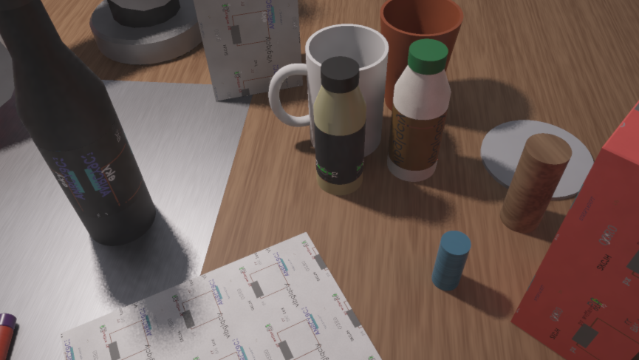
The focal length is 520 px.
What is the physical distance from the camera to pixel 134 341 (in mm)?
365

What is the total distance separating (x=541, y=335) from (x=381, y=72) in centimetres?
24.2

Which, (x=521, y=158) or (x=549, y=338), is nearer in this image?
(x=549, y=338)

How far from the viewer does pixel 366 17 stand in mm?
681

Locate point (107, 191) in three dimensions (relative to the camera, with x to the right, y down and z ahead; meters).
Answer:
(-0.163, 0.009, 0.401)

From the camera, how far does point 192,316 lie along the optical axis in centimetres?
37.6

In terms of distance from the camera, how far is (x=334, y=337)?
0.363 metres

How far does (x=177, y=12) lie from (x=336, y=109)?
33.0 cm

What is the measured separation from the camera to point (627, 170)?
0.253m

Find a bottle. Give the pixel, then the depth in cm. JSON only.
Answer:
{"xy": [419, 112], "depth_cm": 42.6}

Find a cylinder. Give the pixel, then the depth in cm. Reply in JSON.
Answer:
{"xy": [450, 260], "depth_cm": 38.0}

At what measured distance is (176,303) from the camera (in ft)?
1.259

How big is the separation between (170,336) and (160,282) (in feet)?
0.220

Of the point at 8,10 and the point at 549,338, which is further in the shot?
the point at 549,338

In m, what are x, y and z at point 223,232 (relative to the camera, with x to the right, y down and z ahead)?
(-0.084, 0.046, 0.455)

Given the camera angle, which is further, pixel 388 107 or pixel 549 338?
pixel 388 107

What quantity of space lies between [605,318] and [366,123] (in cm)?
24.7

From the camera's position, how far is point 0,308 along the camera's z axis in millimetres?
410

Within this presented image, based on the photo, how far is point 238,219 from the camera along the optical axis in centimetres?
46.3
